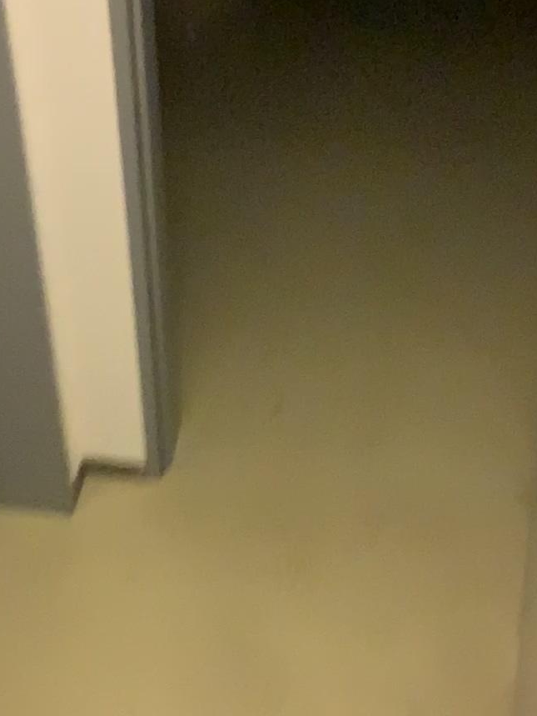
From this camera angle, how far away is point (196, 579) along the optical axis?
3.06 meters

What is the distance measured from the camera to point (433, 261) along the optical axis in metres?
3.89

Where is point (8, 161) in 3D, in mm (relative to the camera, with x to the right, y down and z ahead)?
(-490, -371, 2500)

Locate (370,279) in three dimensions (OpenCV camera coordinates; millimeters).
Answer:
(293, -225, 3825)

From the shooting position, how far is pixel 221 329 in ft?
12.0

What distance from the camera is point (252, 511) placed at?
10.5 feet

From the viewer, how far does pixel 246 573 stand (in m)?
3.07

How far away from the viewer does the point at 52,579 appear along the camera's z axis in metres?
3.06

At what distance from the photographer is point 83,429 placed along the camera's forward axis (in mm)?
3113

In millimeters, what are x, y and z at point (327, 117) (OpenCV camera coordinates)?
(197, -805, 4449)

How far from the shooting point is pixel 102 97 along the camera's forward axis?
8.44 feet

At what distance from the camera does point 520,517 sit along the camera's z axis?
318 centimetres
